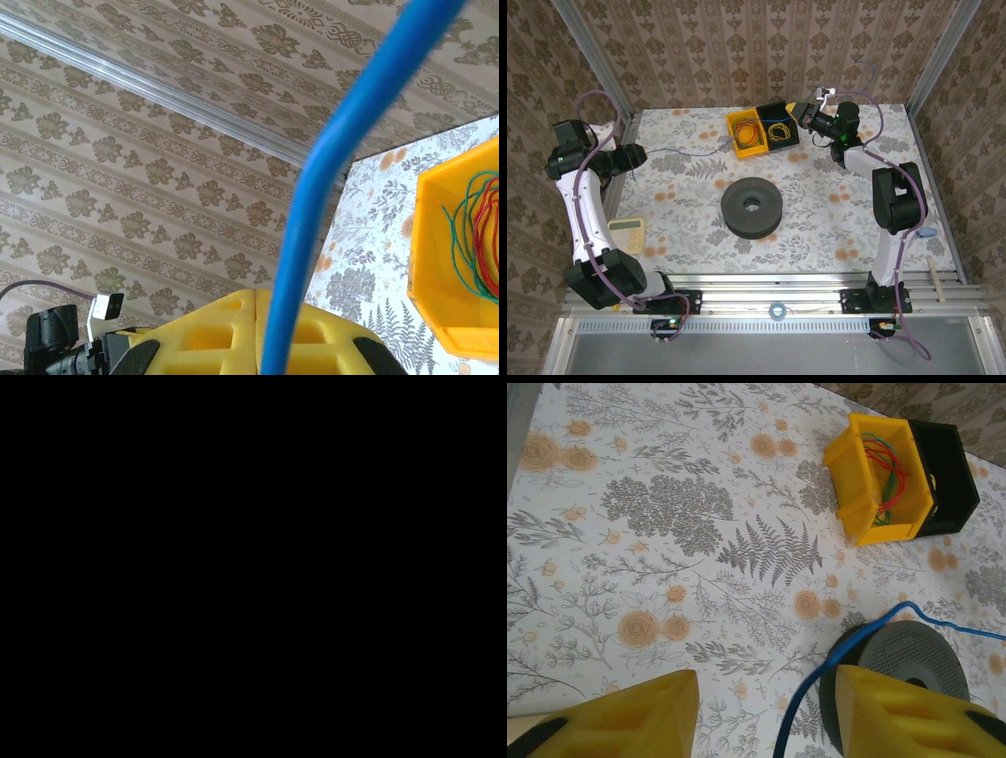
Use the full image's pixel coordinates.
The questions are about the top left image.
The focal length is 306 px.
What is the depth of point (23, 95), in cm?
71.4
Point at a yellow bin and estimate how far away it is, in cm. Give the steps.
Pixel: (433, 258)
Endpoints: (453, 158), (453, 355)
Apparent span = 355 - 158 = 197 px
Actual span: about 18.7 cm
Distance = focal length * actual span / apparent span = 306 * 18.7 / 197 = 29.0 cm
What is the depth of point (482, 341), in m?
0.250
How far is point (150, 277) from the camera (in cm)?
72.8
